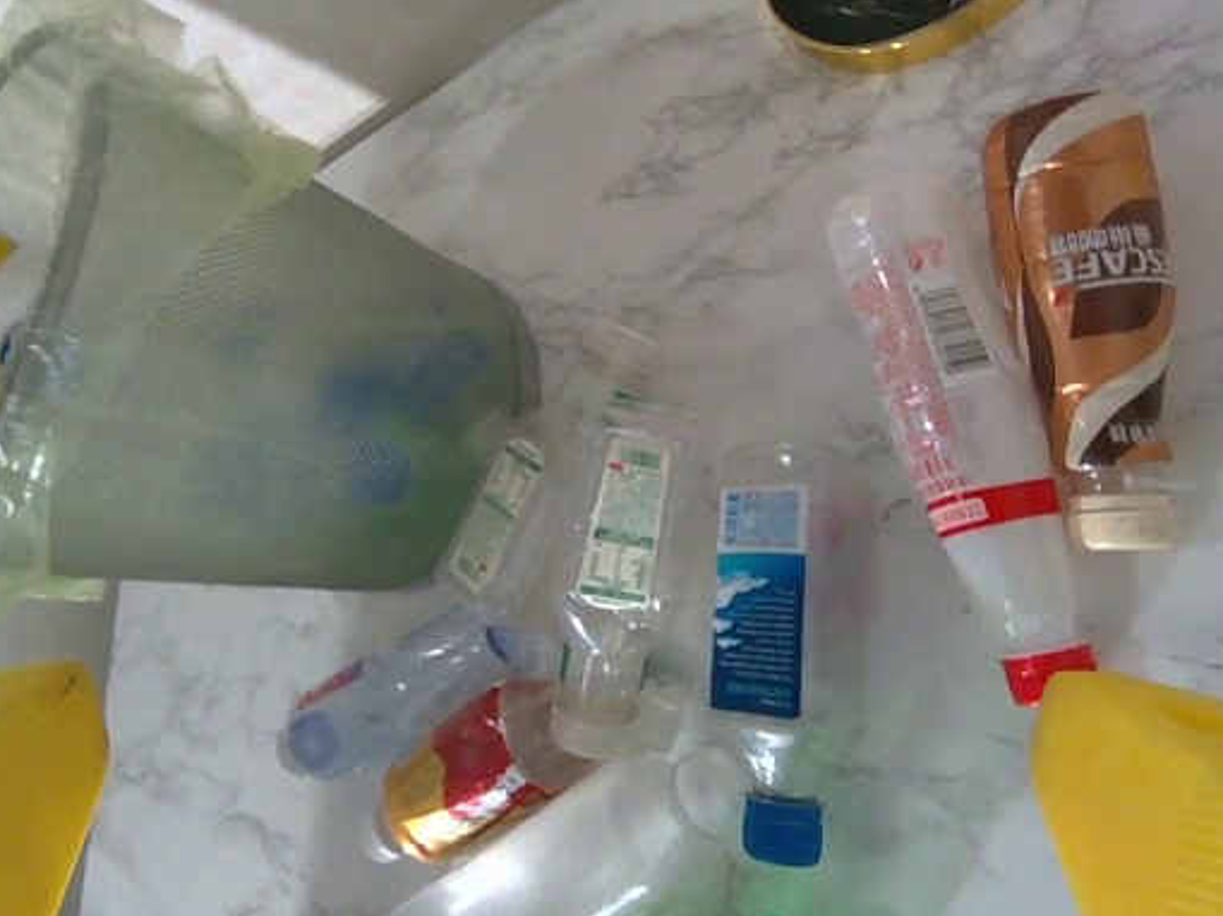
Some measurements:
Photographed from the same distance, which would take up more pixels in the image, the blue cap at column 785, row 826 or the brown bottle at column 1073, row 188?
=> The brown bottle
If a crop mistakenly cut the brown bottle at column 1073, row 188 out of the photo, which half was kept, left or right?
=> Left
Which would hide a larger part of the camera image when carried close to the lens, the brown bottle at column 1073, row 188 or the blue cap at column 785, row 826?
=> The brown bottle
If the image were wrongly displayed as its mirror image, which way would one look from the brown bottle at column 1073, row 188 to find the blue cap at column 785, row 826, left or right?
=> Right
